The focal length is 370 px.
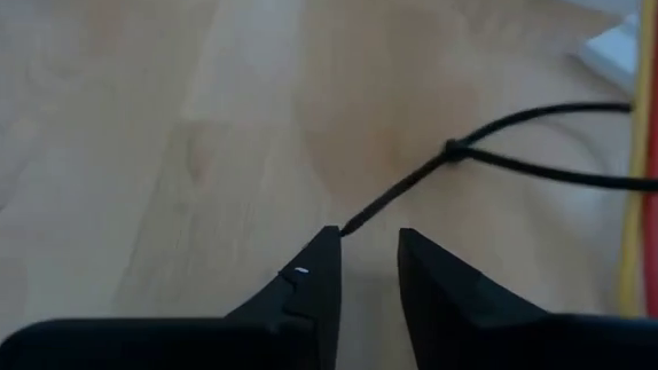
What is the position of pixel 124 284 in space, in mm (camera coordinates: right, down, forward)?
(-58, 28, 106)

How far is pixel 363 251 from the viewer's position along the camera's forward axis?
0.391 ft

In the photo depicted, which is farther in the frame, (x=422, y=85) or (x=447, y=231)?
(x=422, y=85)

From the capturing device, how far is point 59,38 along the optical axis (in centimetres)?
16.1

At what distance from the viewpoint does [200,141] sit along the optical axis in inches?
5.40

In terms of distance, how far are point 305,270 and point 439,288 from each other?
26 millimetres

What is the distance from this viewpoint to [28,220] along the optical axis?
113 mm

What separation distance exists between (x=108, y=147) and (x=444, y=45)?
0.160 meters

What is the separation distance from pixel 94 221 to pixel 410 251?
9.7 centimetres

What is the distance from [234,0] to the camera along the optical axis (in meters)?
0.191

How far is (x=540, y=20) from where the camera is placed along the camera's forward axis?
21.2 cm

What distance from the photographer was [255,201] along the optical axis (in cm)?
12.5

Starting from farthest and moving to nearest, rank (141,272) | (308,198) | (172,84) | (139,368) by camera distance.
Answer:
(172,84) > (308,198) > (141,272) > (139,368)

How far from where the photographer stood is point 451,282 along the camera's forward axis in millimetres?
70

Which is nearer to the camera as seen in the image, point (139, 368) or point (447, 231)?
point (139, 368)

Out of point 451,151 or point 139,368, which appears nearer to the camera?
point 139,368

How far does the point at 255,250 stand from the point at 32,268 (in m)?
0.063

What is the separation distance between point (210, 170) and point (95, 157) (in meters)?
0.040

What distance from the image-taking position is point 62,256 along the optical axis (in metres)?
0.108

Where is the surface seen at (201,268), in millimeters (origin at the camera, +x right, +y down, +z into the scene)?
(-38, 25, 111)

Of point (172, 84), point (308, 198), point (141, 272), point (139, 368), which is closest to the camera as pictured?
point (139, 368)

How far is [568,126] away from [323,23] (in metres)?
0.126

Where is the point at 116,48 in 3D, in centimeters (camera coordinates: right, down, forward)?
(-9.3, -6.0, 16.1)
